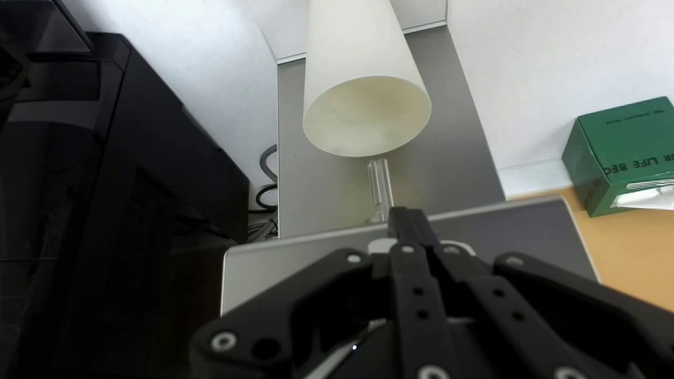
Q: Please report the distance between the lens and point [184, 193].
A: Around 45.1 cm.
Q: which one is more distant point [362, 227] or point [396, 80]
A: Point [396, 80].
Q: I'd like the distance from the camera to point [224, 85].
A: Around 45.9 cm.
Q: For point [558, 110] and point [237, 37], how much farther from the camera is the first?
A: Around 14.9 cm.
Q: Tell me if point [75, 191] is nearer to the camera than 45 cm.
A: Yep.
